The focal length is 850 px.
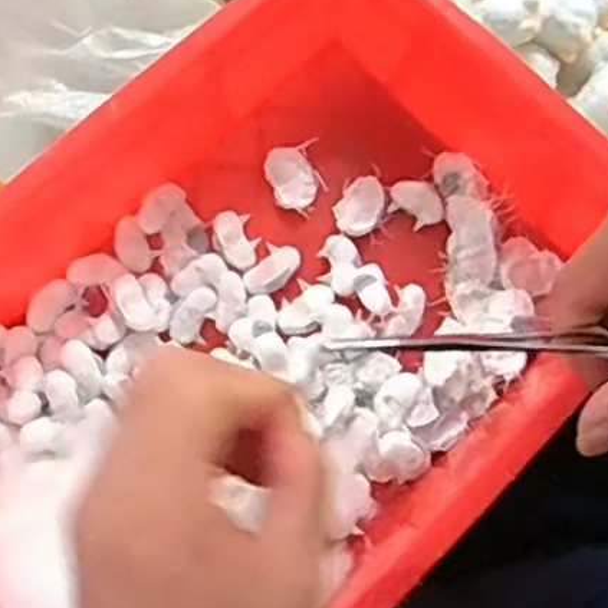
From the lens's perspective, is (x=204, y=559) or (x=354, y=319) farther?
(x=354, y=319)

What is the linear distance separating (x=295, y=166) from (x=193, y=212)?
6.3 centimetres

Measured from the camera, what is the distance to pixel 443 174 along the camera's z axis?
48.2 centimetres

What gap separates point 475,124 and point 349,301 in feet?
0.384

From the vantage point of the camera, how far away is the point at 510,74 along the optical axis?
1.328ft

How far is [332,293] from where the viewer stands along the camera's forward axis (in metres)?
0.462

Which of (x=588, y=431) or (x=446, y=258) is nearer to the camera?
(x=588, y=431)

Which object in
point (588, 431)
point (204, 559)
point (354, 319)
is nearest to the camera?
point (204, 559)

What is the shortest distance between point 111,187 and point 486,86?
207 mm

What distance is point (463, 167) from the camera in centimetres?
48.1

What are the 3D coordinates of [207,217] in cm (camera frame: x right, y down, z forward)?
(-5.4, -4.9, 47.7)

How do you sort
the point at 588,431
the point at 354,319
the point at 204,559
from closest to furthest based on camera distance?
the point at 204,559, the point at 588,431, the point at 354,319

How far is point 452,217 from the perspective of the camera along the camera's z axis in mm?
473

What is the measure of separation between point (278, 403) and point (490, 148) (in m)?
0.254

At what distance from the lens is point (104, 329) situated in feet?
1.469

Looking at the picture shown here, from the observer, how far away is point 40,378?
44.2cm

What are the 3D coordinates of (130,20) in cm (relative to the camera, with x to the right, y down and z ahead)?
(-16.6, -27.0, 79.3)

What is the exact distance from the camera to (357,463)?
43.9cm

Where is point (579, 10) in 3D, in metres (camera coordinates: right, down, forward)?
(0.282, -0.301, 0.858)

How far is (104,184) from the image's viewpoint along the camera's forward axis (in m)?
0.463

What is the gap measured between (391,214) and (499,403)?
116 millimetres
